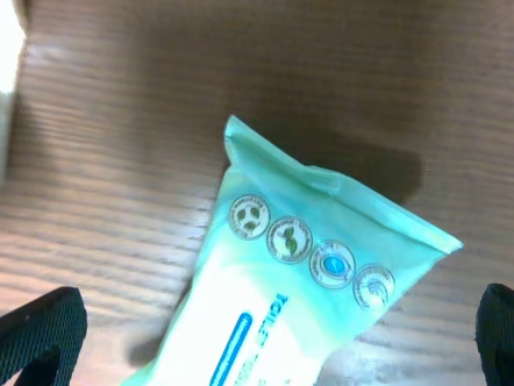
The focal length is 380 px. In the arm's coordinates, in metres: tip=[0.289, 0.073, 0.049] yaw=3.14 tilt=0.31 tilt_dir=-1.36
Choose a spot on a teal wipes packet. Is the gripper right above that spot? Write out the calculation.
Teal wipes packet: pixel (294, 281)
Spot straight below the gripper: (264, 271)
Offset right in the picture: about 0.009 m
Offset up in the picture: about -0.003 m
Picture right, in the arm's axes = (cos(yaw), sin(yaw)) = (cos(3.14), sin(3.14)) = (-1.000, 0.002)
Picture up, in the arm's axes = (-sin(yaw), cos(yaw)) = (-0.002, -1.000)
Move = offset right * picture right + offset up * picture up = 0.009 * (-1.000, 0.002) + (-0.003) * (-0.002, -1.000) = (-0.009, 0.003) m
Goal = tip + move = (0.289, 0.073) + (-0.009, 0.003) = (0.280, 0.076) m
Distance to move = sqrt((-0.009)^2 + 0.003^2) = 0.009 m
Lined up (within 0.02 m)? 0.009 < 0.02, so yes
